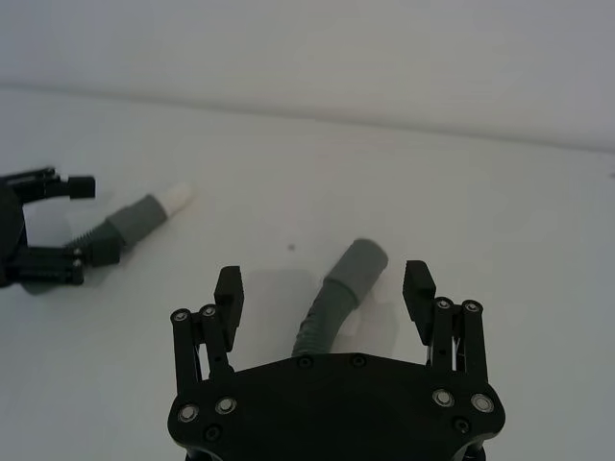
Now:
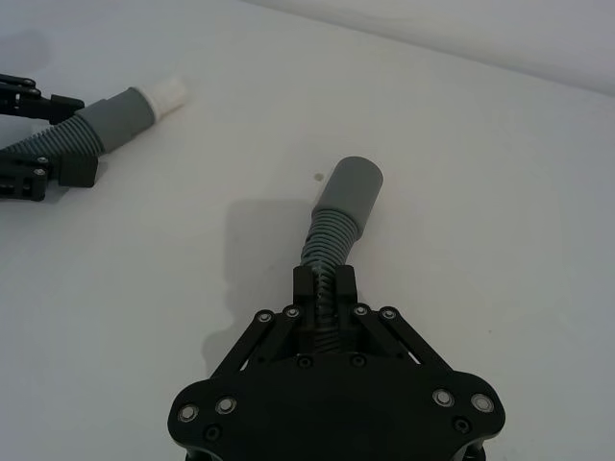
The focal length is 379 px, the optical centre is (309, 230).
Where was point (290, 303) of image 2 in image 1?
hidden
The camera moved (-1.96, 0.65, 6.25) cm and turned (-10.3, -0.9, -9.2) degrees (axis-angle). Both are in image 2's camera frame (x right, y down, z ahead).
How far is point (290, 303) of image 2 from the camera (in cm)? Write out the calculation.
In image 1: hidden, so can't triangulate
Depth ≈ 19.6 cm
